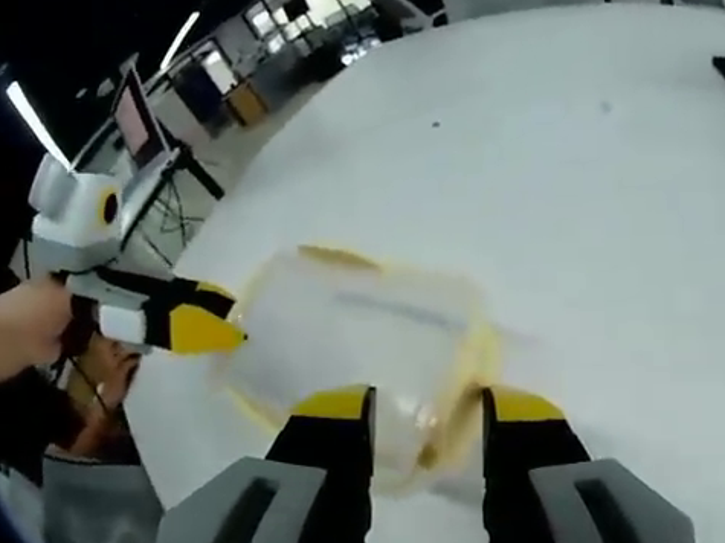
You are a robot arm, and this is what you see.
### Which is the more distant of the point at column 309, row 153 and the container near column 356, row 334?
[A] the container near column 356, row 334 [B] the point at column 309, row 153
[B] the point at column 309, row 153

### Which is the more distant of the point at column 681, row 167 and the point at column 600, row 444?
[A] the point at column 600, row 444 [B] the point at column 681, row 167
[B] the point at column 681, row 167

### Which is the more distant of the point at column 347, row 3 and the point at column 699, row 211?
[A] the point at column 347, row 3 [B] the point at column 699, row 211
[A] the point at column 347, row 3

